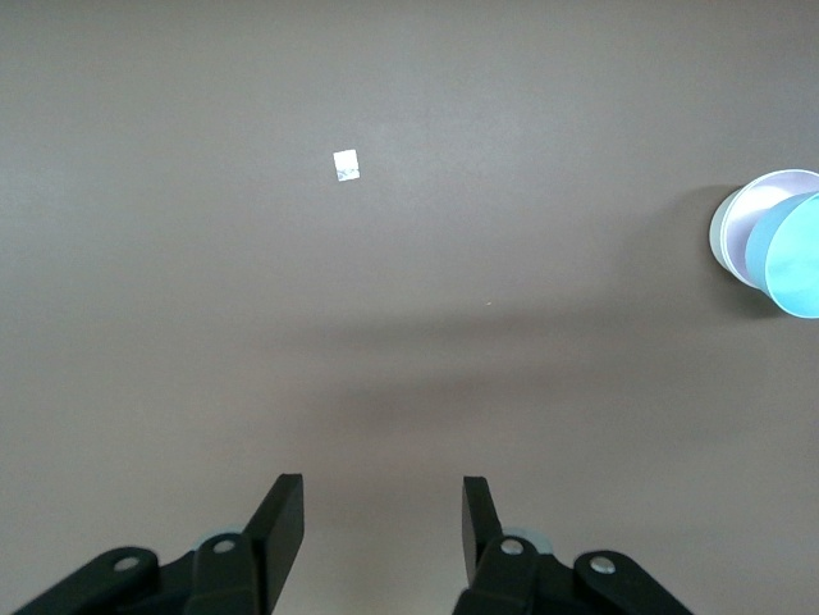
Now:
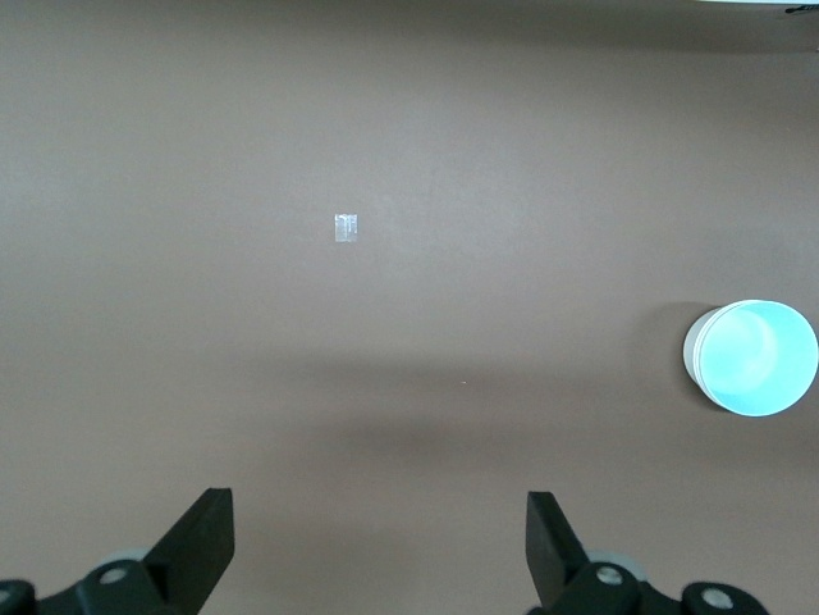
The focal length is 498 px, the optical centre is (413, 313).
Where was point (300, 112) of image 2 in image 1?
[279, 51]
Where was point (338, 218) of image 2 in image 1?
[337, 156]
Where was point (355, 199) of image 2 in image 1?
[351, 133]
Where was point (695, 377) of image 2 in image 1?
[726, 265]
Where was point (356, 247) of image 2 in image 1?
[360, 184]
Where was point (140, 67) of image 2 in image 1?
[110, 31]
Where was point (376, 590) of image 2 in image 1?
[432, 513]
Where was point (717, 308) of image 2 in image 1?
[741, 187]
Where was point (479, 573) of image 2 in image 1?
[529, 485]
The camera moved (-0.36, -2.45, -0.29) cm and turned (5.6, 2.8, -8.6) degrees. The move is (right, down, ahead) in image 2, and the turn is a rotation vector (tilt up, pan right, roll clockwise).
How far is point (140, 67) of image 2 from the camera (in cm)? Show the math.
In image 1: (110, 31)
Lens distortion: small
Without the rotation = (110, 31) rotated by (-5.6, -2.8, 8.6) degrees = (135, 43)
Shift in y = 43 − 67 = -24 px
Pixels from centre = 43 − 313 = -270 px
Depth = (focal length × move down − pixels from centre × move ahead) / shift = (498 × (-2.45) − (-270) × (-0.29)) / (-24) = (-1220.1 − 78.3) / (-24) = -1298.4 / (-24) = 54.1 cm
